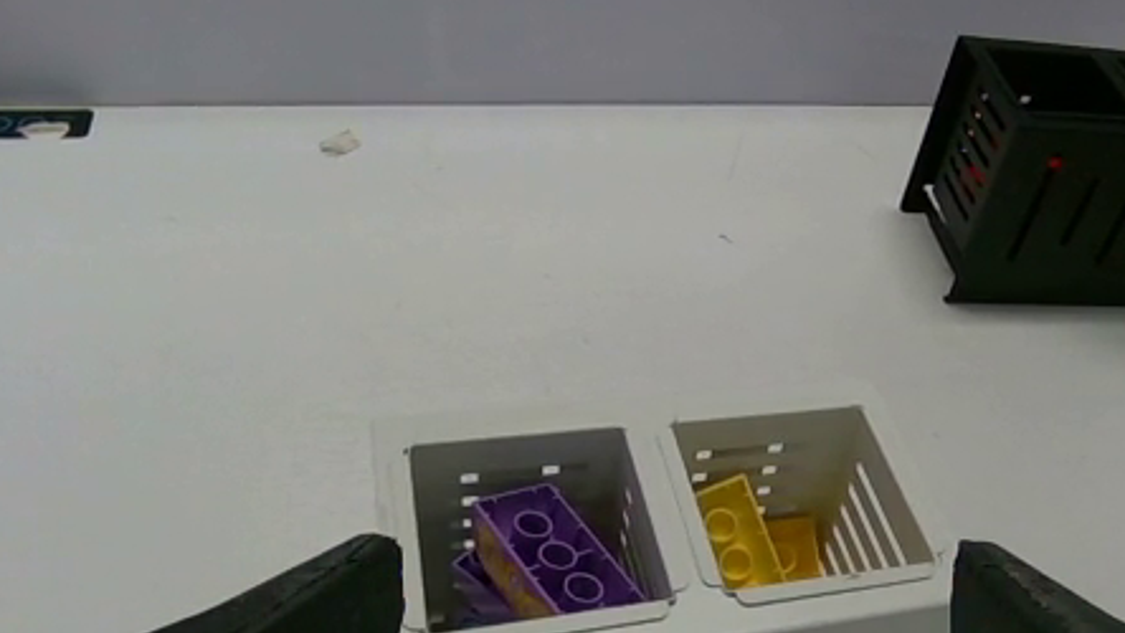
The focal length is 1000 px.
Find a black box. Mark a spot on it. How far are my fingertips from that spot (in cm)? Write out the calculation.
Where the fingertips would meet: at (672, 557), depth ≈ 14.9 cm
Black box: at (1062, 193), depth ≈ 59.2 cm
Forward = object depth - fingertip depth = 59.2 - 14.9 = 44.3 cm
Right of the fingertips ≈ 21.7 cm
Down from the fingertips ≈ -16.7 cm
Distance = √(forward² + right² + down²) = √(44.3² + 21.7² + (-16.7)²) = 52.1 cm
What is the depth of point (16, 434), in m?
0.469
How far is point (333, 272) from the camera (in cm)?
57.9
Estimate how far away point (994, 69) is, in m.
0.591
